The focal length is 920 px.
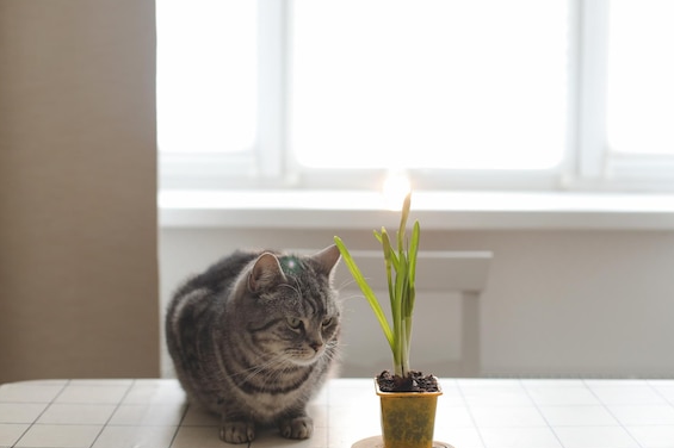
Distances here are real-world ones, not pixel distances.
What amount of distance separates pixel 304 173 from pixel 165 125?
42 cm

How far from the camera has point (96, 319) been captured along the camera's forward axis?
2.02 metres

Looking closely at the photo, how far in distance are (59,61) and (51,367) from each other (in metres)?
0.67

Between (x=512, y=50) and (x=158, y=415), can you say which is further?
(x=512, y=50)

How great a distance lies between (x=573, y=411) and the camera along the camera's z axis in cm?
139

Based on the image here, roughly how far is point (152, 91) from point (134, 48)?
0.32ft

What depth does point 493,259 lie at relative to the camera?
7.67 ft

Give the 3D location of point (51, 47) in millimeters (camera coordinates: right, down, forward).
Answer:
(-604, -376, 1959)

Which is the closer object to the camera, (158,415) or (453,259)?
(158,415)

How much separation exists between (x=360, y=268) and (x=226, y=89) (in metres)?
0.88

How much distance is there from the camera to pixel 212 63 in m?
2.64

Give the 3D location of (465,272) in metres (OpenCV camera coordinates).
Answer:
(0.29, 0.11, 2.06)

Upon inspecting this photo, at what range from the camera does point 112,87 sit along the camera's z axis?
1972 millimetres

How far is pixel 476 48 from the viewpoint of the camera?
268cm

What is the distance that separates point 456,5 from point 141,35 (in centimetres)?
106

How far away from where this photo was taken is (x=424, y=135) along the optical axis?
2691 mm

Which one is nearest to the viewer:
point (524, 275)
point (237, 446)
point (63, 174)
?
point (237, 446)

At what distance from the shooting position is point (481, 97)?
106 inches

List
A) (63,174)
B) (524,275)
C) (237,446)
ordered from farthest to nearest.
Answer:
1. (524,275)
2. (63,174)
3. (237,446)

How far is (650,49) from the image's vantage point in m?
2.67

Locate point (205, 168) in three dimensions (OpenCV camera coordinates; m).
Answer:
(-0.38, -0.16, 2.66)

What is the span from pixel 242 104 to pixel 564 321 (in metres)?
1.08

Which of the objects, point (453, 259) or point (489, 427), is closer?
point (489, 427)
